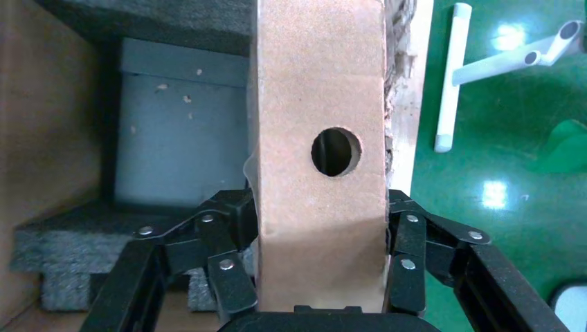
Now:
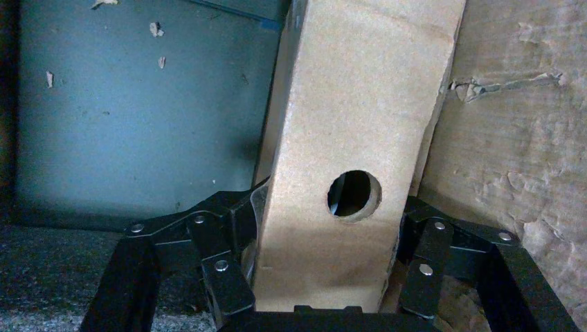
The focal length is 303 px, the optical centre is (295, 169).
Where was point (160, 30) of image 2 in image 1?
[189, 99]
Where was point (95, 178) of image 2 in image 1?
[156, 183]
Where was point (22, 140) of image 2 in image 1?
[118, 164]
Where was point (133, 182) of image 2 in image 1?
[177, 184]
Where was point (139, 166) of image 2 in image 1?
[180, 174]
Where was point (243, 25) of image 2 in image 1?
[233, 91]
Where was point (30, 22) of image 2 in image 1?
[125, 103]
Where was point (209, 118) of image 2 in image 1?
[218, 143]
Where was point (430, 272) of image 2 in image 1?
on the gripper
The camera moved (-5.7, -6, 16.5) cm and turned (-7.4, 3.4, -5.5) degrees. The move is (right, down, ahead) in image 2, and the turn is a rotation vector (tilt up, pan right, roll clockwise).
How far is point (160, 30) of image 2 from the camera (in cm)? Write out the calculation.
Match in image 1: (189, 99)
Lens distortion: small
With the camera's turn undone = (189, 99) rotated by (7.4, -3.4, 5.5) degrees = (173, 43)
Disparity in x = 173 − 160 = 13 px
Pixels from centre = 173 − 295 = -122 px
Depth = (focal length × move right − pixels from centre × move ahead) ÷ disparity = (303 × (-5.7) − (-122) × 16.5) ÷ 13 = (-1727.1 − (-2013)) ÷ 13 = 285.9 ÷ 13 = 22.0 cm
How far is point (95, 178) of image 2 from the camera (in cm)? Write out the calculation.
Match in image 1: (156, 183)
Lens distortion: small
With the camera's turn undone = (156, 183) rotated by (7.4, -3.4, 5.5) degrees = (134, 129)
Disparity in y = 129 − 178 = -49 px
Pixels from centre = 129 − 169 = -40 px
Depth = (focal length × move down − pixels from centre × move ahead) ÷ disparity = (303 × (-6) − (-40) × 16.5) ÷ (-49) = (-1818 − (-660)) ÷ (-49) = -1158 ÷ (-49) = 23.6 cm
